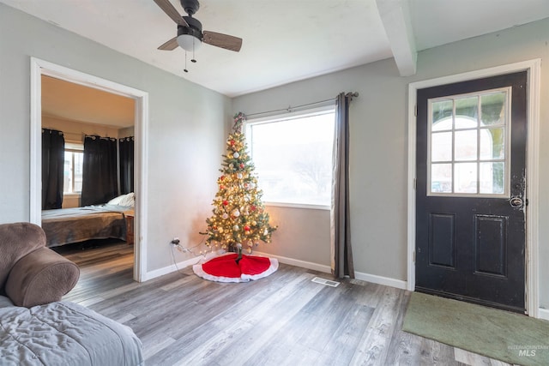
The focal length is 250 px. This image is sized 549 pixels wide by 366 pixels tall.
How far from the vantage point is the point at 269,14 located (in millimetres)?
2070

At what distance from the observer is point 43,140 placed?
207 inches

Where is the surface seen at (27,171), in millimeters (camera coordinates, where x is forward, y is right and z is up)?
(2102, -2056, 93)

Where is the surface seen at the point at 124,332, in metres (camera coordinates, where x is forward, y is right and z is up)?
(1.19, -0.71, -0.71)

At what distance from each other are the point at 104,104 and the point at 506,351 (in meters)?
5.90

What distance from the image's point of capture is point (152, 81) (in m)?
3.01

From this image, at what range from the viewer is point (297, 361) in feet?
5.47

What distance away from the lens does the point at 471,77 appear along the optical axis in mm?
2402

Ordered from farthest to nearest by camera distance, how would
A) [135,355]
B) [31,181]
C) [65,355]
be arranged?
[31,181], [135,355], [65,355]

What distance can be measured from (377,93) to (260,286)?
2.55 metres

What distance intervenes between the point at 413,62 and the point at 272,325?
272cm

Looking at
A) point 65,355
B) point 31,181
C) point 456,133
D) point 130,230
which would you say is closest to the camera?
point 65,355

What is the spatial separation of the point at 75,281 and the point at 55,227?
9.80ft

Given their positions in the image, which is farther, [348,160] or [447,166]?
[348,160]

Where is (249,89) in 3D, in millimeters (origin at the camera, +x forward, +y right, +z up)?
(3771, -379, 1399)

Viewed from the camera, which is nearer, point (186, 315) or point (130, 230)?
point (186, 315)

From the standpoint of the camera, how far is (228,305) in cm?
240

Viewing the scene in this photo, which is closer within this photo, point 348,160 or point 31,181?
point 31,181

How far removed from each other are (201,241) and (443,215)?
119 inches

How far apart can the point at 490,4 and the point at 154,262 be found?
13.4ft

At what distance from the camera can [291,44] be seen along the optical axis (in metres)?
2.52

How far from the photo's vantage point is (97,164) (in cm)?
602

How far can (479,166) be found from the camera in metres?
2.39
